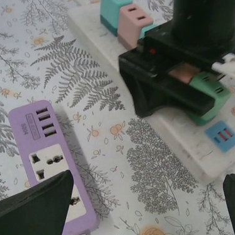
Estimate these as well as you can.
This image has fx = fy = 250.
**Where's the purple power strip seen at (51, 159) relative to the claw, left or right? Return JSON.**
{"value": "left"}

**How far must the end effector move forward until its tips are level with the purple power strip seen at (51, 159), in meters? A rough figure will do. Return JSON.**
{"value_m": 0.08}

